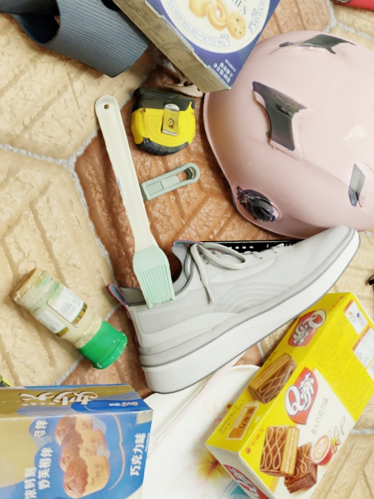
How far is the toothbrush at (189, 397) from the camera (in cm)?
65.6
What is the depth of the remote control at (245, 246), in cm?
69.6
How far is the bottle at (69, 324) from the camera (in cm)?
59.4
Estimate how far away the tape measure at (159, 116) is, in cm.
65.0
